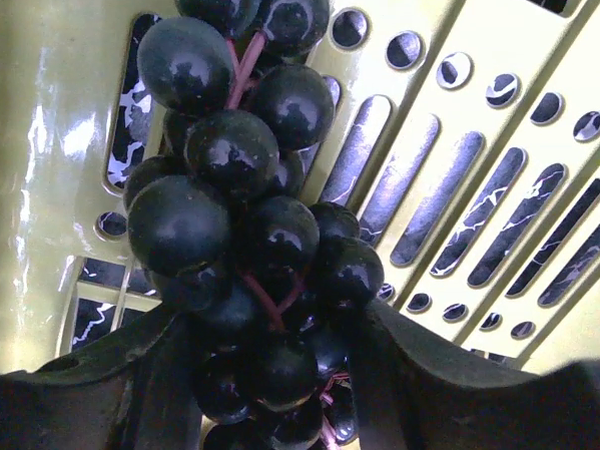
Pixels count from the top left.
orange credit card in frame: no
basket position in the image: (508, 183)
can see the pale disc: no
